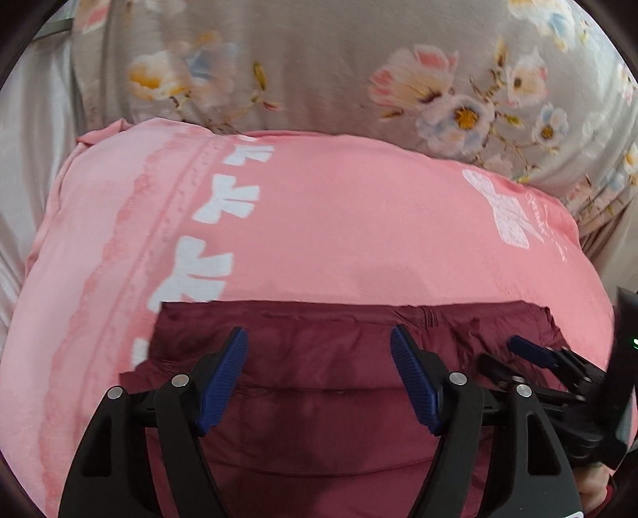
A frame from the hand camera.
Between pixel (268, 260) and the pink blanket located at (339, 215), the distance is 136 mm.
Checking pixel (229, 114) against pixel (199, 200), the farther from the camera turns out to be pixel (229, 114).
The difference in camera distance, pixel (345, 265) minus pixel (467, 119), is -119 mm.
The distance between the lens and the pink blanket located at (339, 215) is 372 mm.
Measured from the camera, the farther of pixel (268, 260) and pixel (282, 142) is pixel (282, 142).
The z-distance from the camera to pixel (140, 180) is 308 mm.
